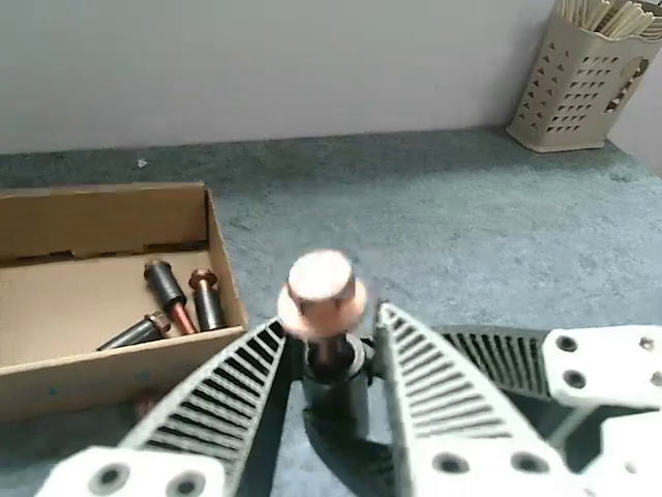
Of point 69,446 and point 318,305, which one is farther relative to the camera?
point 69,446

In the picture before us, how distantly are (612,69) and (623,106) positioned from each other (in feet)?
0.244

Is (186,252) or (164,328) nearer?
(164,328)

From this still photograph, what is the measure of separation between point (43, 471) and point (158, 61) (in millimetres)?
350

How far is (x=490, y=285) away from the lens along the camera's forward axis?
1.351 ft

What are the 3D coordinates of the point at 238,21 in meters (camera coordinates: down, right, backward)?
(-0.214, -0.087, -0.444)

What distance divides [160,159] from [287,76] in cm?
16.0

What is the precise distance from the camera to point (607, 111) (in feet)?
2.047

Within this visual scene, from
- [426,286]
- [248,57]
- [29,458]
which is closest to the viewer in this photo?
[29,458]

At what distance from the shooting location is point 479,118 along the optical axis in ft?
2.173

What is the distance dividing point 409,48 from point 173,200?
0.339 m

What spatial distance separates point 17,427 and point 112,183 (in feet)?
0.756

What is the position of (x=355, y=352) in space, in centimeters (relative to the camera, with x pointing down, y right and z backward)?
(2.8, 0.7, -12.8)

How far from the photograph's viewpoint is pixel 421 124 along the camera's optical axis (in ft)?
2.060

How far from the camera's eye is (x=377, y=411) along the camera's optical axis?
303 mm

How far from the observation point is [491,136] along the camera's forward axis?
0.632m

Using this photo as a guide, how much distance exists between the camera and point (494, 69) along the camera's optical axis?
0.618 metres

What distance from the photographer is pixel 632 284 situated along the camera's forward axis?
446mm

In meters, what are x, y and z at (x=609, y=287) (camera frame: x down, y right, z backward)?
(0.036, 0.261, -0.438)

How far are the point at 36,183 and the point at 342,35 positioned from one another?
13.01 inches

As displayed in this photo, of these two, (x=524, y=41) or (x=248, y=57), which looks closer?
(x=248, y=57)

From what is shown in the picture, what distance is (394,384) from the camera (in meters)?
0.096

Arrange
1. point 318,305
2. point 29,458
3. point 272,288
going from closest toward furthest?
1. point 318,305
2. point 29,458
3. point 272,288
